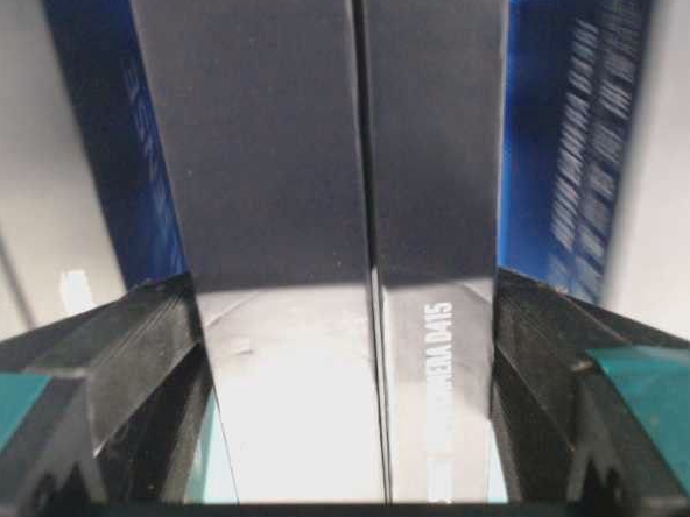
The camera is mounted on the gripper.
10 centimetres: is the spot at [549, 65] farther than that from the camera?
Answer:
yes
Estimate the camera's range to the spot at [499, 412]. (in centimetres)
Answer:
14.1 centimetres, roughly.
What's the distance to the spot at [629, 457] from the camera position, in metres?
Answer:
It's about 0.088 metres away.
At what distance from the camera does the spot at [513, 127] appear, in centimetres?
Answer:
21.6 centimetres or so.
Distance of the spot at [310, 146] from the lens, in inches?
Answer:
I'd say 4.5 inches.
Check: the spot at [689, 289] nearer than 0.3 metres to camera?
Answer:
yes
